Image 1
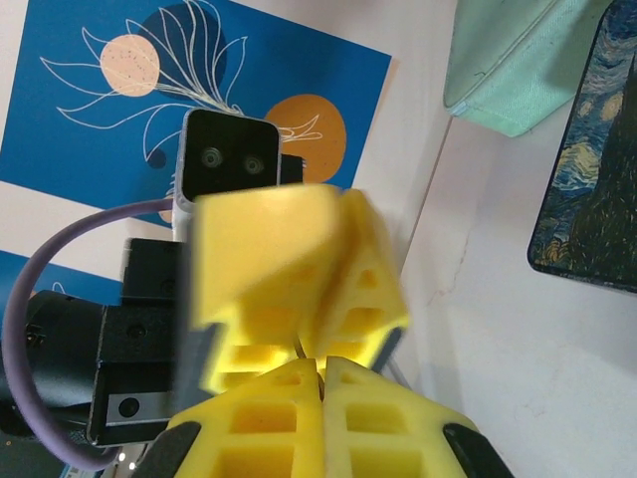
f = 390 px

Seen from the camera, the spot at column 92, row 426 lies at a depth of 12.2 centimetres.
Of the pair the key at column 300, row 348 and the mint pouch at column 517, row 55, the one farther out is the mint pouch.
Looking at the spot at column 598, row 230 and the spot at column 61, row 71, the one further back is the spot at column 61, row 71.
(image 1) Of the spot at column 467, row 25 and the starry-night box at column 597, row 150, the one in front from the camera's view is the starry-night box at column 597, row 150.
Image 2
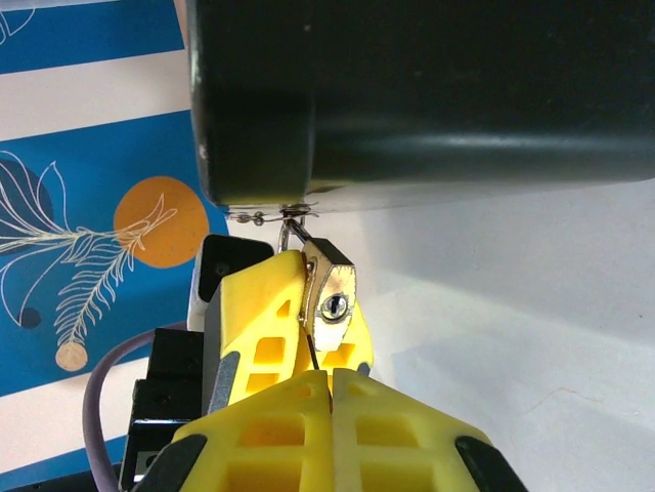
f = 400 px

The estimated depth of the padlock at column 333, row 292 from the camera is 12.1 centimetres.
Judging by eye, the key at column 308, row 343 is 13.4 centimetres from the camera.
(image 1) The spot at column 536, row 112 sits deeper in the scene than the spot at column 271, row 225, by 32.3 centimetres.
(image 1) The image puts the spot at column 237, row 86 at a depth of 68.9 centimetres.
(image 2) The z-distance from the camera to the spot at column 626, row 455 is 13.8 centimetres.
